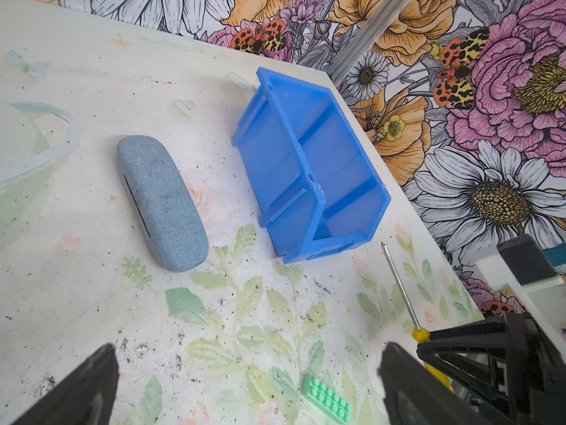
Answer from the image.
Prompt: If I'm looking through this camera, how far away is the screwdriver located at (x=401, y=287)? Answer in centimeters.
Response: 47.5 centimeters.

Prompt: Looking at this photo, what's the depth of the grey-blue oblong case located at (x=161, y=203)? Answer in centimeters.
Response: 28.5 centimeters.

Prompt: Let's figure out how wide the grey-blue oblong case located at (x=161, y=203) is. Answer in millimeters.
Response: 61 millimeters.

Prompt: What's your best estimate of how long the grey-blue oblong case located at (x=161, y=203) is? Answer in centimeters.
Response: 16.1 centimeters.

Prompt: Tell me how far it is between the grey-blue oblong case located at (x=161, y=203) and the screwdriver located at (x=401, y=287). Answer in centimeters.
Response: 42.9 centimeters.

